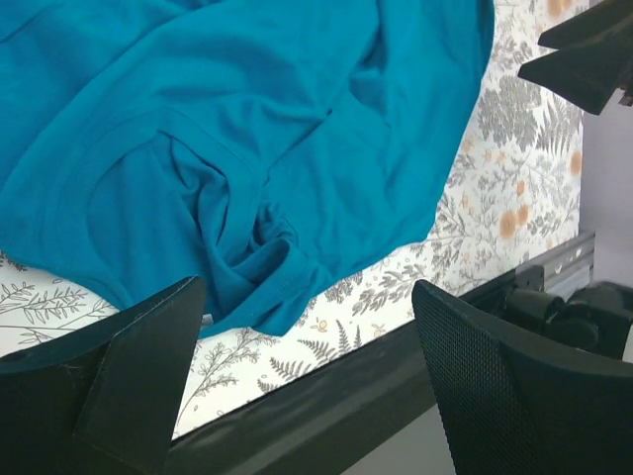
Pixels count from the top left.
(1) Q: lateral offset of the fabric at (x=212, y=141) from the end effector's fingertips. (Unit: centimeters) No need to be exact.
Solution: It's 6 cm left.
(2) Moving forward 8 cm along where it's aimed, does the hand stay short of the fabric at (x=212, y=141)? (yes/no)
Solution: yes
